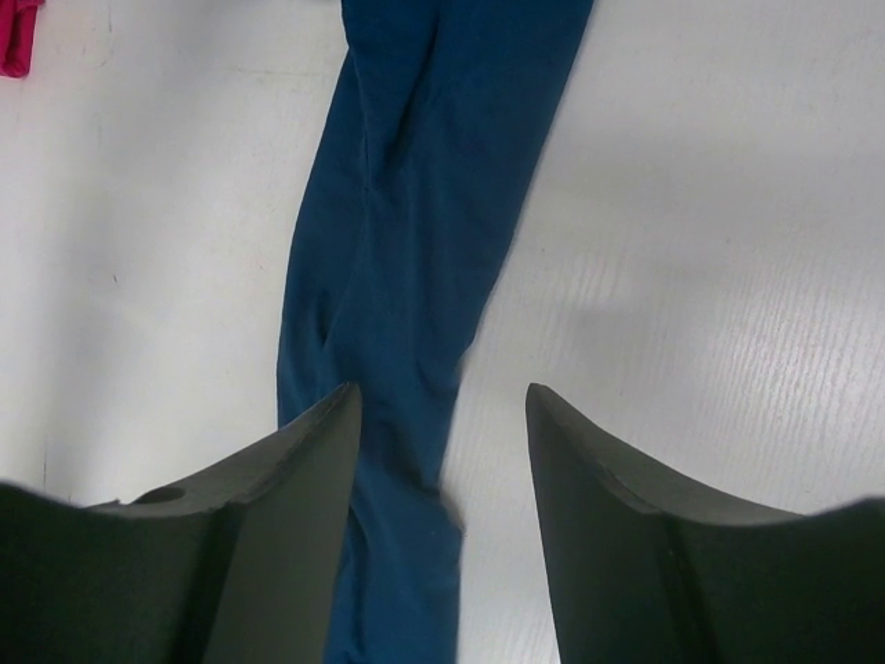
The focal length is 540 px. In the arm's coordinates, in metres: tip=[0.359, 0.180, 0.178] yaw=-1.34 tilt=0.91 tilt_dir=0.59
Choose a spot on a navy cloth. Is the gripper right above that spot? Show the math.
Navy cloth: at (447, 96)
Where the gripper would land: (566, 356)
Gap right in the picture: about -0.062 m
Gap up in the picture: about 0.145 m
Picture right, in the arm's axes = (cos(yaw), sin(yaw)) = (cos(-1.34), sin(-1.34)) = (0.229, -0.973)
Picture up, in the arm's axes = (-sin(yaw), cos(yaw)) = (0.973, 0.229)
Move = gap right * picture right + gap up * picture up = -0.062 * (0.229, -0.973) + 0.145 * (0.973, 0.229) = (0.127, 0.094) m
New position = tip + move = (0.359, 0.180) + (0.127, 0.094) = (0.486, 0.274) m
Distance to move = sqrt(0.127^2 + 0.094^2) = 0.158 m
Lined up (within 0.02 m)? 0.158 >= 0.02, so no
